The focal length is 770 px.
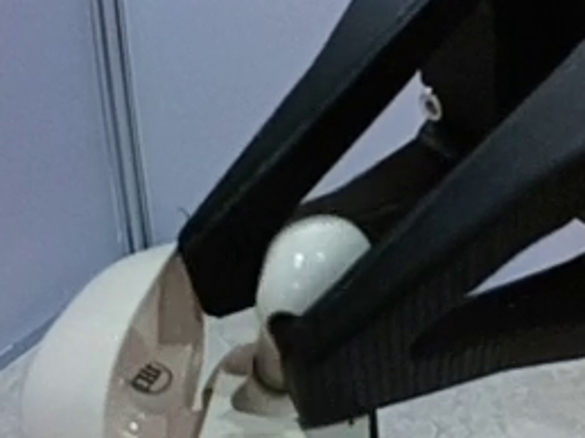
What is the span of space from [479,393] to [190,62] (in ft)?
1.701

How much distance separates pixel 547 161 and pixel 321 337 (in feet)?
0.107

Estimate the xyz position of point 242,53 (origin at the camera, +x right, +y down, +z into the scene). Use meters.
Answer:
(-0.058, -0.195, 0.888)

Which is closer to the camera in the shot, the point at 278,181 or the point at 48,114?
the point at 278,181

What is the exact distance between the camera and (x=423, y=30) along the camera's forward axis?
0.346 ft

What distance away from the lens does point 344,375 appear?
0.089 meters

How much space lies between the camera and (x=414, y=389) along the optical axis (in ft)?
0.315

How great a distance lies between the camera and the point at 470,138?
13.6 cm

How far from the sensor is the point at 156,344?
3.31 inches

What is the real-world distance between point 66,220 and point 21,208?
86mm

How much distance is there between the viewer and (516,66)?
0.403 feet

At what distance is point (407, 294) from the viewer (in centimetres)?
8.6

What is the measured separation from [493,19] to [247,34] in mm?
789

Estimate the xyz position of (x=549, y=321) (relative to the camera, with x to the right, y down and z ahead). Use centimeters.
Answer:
(3.7, 1.5, 10.5)

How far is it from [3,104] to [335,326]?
2.577 ft

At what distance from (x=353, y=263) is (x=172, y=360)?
27mm

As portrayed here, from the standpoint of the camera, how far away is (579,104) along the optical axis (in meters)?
0.085

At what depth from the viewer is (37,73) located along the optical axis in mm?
836

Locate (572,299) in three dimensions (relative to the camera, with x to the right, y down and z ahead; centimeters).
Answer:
(4.2, 1.2, 11.0)
